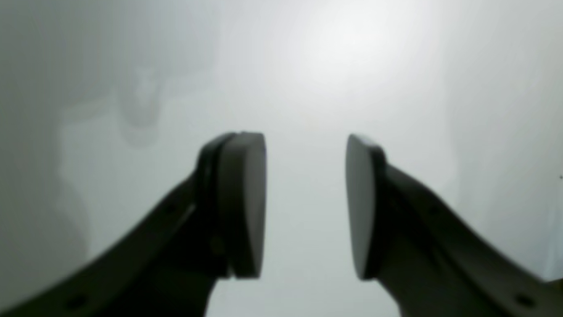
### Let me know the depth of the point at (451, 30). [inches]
12.3 inches

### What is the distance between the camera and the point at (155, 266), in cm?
6.7 centimetres

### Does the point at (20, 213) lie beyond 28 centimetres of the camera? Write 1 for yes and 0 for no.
0

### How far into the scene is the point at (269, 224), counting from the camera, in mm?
227 millimetres

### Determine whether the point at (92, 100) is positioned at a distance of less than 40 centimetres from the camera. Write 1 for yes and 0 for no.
1

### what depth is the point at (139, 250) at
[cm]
6.9 centimetres

